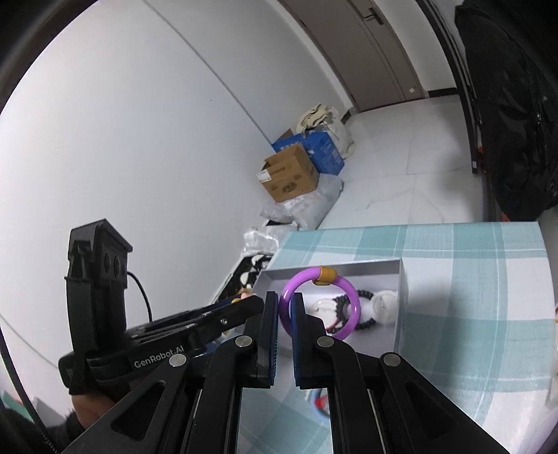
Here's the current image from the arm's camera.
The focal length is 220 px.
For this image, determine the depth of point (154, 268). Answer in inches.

33.0 inches.

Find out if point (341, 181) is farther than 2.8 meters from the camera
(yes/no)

No.

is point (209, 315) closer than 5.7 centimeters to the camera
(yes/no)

No.

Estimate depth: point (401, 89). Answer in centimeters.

154.3 centimeters.

